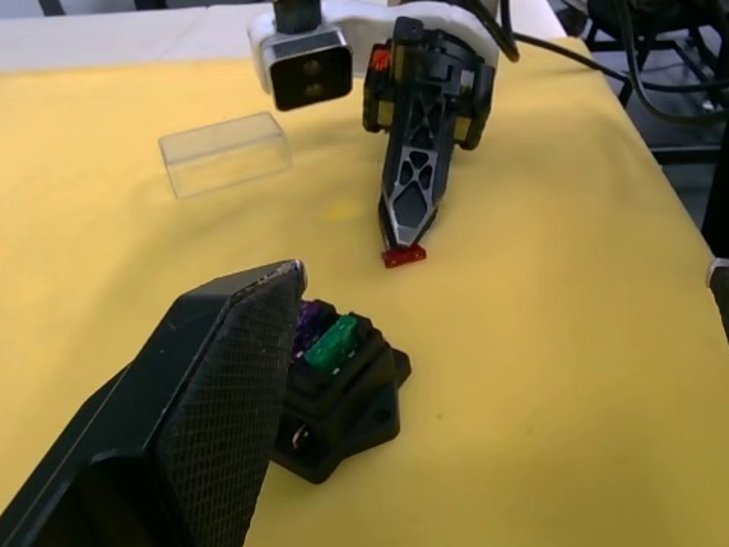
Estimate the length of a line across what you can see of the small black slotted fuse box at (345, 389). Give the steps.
True span ≈ 4.2 cm
Edge pixels: (329, 475), (360, 315)
Apparent span = √((360 − 329)² + (475 − 315)²) = 163 px
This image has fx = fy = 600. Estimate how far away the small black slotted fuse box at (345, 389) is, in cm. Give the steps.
Depth = focal length × true span ÷ apparent span = 600 × 4.2 ÷ 163 = 15.5 cm
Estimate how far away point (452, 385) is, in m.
0.191
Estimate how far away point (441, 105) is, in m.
0.261
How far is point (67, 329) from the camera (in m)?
0.224
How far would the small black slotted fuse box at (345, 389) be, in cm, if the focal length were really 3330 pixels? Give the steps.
Depth = focal length × true span ÷ apparent span = 3330 × 4.2 ÷ 163 = 85.8 cm
